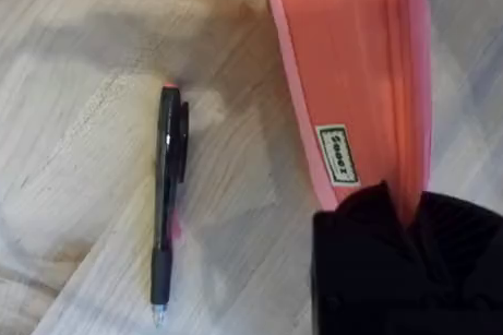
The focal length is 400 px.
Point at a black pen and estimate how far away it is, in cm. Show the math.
Pixel: (168, 203)
Endpoints: (164, 312), (175, 86)
Span in pixels = √((175 - 164)² + (312 - 86)²) = 226 px
Physical span ≈ 13.6 cm
Depth = focal length · physical span / span in pixels = 400 · 13.6 / 226 = 24.1 cm
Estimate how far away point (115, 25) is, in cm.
21.6
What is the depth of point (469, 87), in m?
0.286
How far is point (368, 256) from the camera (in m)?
0.121
